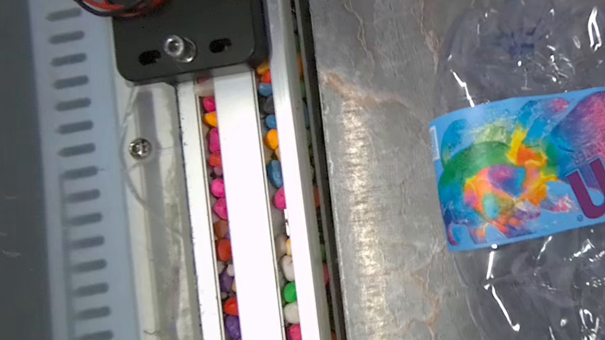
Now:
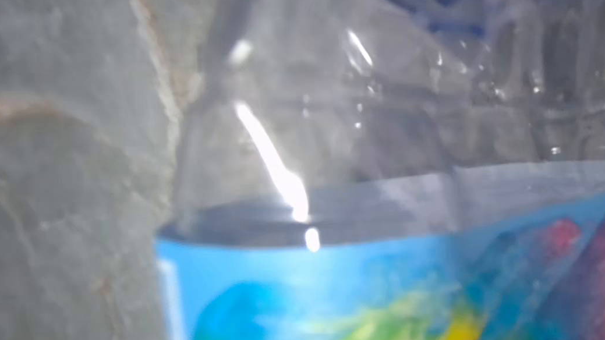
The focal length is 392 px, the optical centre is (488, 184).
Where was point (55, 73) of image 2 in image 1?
[399, 85]
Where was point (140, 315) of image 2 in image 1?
[414, 199]
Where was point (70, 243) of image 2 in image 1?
[391, 160]
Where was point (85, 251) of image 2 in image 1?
[397, 165]
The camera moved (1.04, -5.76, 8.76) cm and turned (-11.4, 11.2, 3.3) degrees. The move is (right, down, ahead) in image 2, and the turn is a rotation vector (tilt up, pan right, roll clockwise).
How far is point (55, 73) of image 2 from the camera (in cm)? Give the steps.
In image 1: (399, 85)
Lens distortion: small, but non-square pixels can throw off triangulation
Estimated depth ~ 8.7 cm
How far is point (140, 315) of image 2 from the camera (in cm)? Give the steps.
In image 1: (414, 199)
Lens distortion: small, but non-square pixels can throw off triangulation
Estimated depth ~ 9.6 cm
